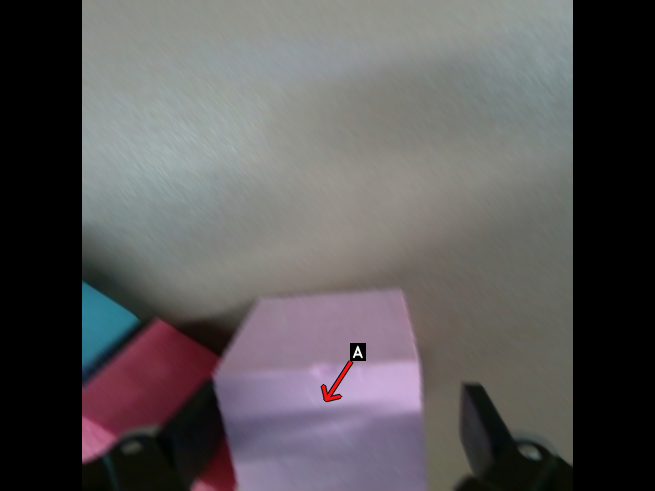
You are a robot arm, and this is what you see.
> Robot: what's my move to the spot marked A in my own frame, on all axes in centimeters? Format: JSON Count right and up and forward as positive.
{"right_cm": 0, "up_cm": 2, "forward_cm": -4}
